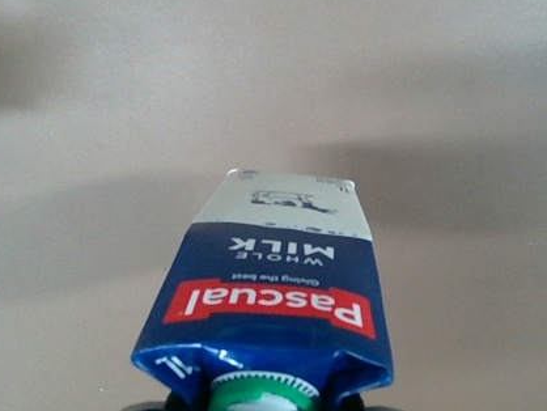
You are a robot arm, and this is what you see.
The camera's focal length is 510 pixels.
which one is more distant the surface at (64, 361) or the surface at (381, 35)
The surface at (64, 361).

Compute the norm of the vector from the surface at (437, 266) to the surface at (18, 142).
408 millimeters.

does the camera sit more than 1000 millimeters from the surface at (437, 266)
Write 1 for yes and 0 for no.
0

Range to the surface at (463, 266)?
486 millimeters.

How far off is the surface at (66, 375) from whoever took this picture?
535 millimeters.

